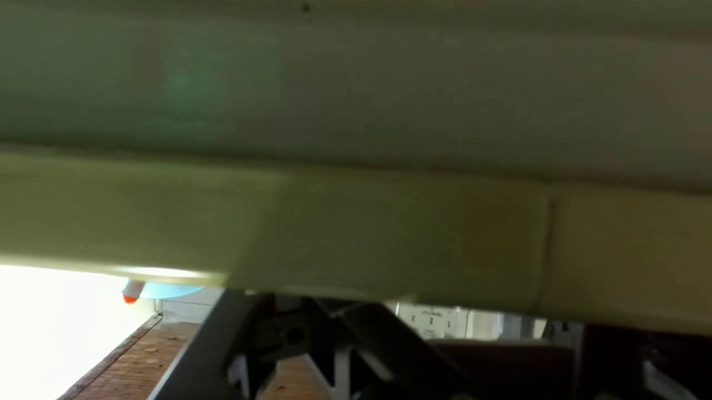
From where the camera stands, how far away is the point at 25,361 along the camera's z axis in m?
0.817

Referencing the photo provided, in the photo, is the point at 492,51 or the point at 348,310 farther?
the point at 348,310

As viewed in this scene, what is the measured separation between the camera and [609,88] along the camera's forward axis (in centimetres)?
7.2

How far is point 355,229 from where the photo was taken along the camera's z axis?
0.253ft

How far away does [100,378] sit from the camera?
565 mm

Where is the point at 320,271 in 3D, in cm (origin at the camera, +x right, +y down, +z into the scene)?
(-0.7, 1.4, 7.8)

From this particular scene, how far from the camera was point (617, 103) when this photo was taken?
72 mm

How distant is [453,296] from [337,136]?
3.8 cm

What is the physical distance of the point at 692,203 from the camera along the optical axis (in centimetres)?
7.2

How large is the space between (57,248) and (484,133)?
0.086 m

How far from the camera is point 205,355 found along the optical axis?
89 millimetres

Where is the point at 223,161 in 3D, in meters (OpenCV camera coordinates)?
(-0.026, -0.008, 0.078)

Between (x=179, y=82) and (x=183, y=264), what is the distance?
0.116 ft

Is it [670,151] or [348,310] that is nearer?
[670,151]

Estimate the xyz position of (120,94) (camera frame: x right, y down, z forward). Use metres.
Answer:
(-0.046, -0.021, 0.079)

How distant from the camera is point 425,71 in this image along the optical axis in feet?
0.243

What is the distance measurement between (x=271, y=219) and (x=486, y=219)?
4.1 centimetres

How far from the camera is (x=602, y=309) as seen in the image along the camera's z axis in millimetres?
74

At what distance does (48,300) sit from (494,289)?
951mm

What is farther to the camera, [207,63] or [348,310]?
[348,310]
